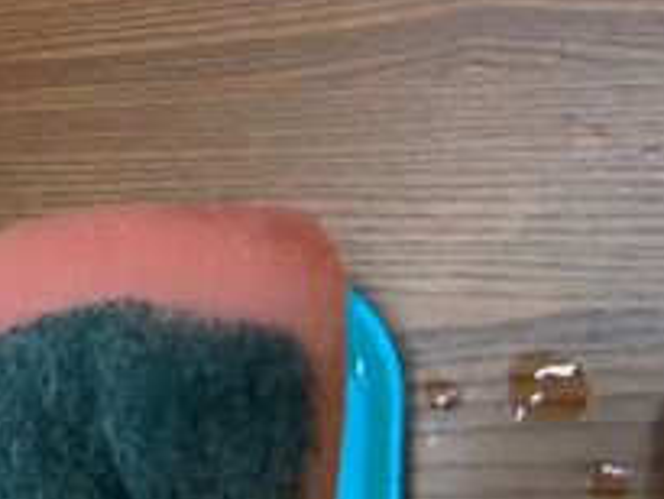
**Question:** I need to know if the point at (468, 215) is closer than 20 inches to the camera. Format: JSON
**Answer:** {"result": true}

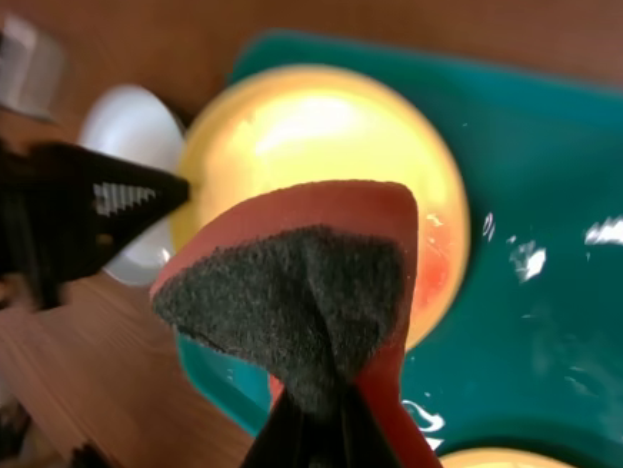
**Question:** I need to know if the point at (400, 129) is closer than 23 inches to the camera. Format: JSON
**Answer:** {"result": true}

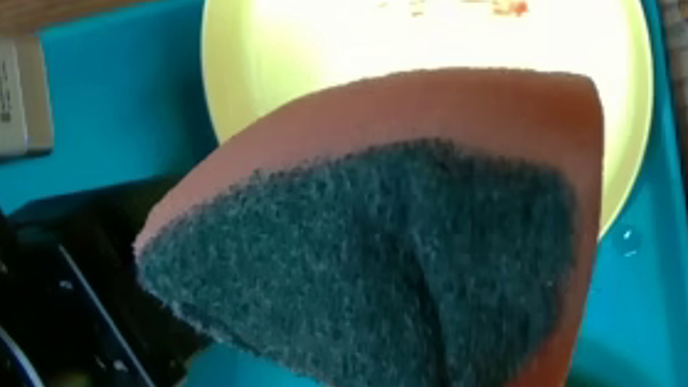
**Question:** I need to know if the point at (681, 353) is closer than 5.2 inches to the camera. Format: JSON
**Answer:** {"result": false}

